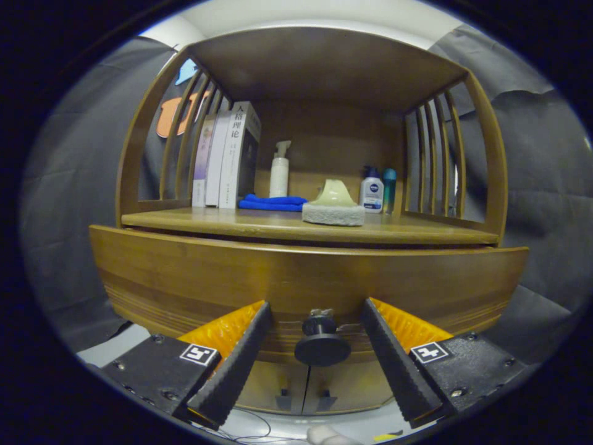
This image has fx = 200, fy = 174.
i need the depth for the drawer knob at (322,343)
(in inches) That's 4.0 in.
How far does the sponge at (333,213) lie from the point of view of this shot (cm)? It's 20.2 cm away.
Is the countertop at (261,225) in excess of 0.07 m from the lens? Yes.
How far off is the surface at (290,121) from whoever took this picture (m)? 0.498 m.
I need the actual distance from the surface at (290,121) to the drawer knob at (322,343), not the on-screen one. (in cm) Roughly 57.6 cm in a straight line.
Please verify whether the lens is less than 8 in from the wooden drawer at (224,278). Yes.
